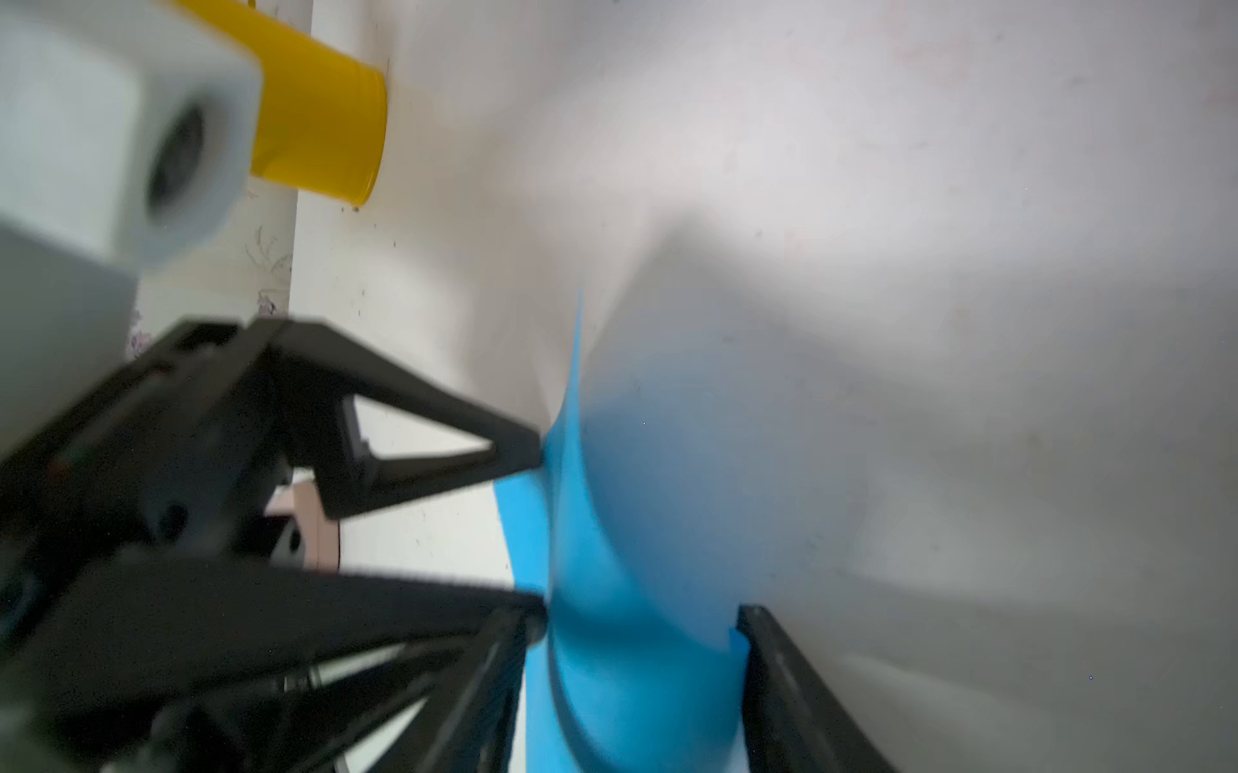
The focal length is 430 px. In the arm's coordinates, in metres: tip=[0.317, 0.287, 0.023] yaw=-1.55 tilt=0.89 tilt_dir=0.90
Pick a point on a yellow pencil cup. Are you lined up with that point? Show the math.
Yellow pencil cup: pixel (320, 138)
Spot straight below the gripper: (692, 595)
Offset right in the picture ≈ -0.254 m
Offset up in the picture ≈ 0.202 m
Picture right, in the arm's axes = (cos(yaw), sin(yaw)) = (cos(-1.55), sin(-1.55)) = (0.021, -1.000)
Picture up, in the arm's axes = (-sin(yaw), cos(yaw)) = (1.000, 0.021)
Move = offset right · picture right + offset up · picture up = -0.254 · (0.021, -1.000) + 0.202 · (1.000, 0.021) = (0.197, 0.258) m
Goal = tip + move = (0.317, 0.287) + (0.197, 0.258) = (0.514, 0.545) m
Distance to move = √(0.197² + 0.258²) = 0.325 m
Lined up (within 0.02 m)? 0.325 ≥ 0.02, so no
